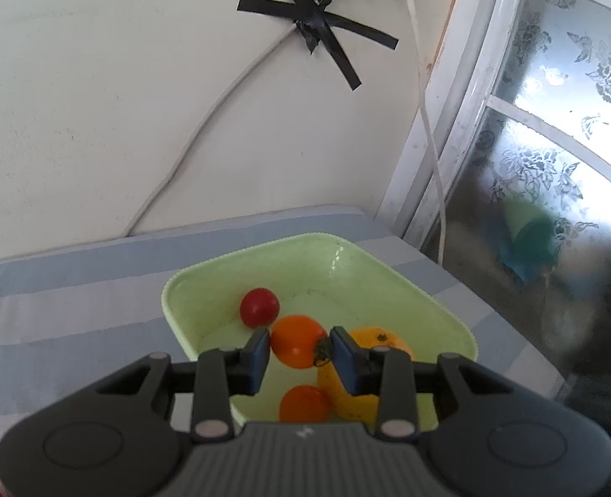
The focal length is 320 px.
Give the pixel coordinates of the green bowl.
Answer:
(415, 284)

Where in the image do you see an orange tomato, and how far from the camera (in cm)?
(297, 340), 13.7 cm

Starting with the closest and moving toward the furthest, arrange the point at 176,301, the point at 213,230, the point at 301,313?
the point at 176,301 → the point at 301,313 → the point at 213,230

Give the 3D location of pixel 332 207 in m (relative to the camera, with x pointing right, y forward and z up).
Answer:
(0.040, 0.465, 0.060)

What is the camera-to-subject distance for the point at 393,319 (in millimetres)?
245

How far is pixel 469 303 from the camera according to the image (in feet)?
1.102

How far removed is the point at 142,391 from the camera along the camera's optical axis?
0.069m

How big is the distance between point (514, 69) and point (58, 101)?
1.906 feet

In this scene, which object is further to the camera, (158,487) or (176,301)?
(176,301)

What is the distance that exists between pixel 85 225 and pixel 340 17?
0.356 metres

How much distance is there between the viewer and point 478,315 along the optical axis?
31.9 centimetres

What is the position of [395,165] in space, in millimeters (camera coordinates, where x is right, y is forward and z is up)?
(153, 510, 142)

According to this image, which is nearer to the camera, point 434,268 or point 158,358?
point 158,358

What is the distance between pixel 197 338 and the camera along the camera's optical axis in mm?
205

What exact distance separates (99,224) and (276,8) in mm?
283

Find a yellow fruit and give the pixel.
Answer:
[375,341]

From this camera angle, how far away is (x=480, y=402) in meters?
0.064

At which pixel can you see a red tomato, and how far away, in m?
(258, 306), 0.215 m

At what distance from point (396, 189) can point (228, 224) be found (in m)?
0.302

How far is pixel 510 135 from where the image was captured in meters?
0.390

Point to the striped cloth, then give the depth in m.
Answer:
[63,308], 0.193 m

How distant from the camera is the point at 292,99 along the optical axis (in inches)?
12.97
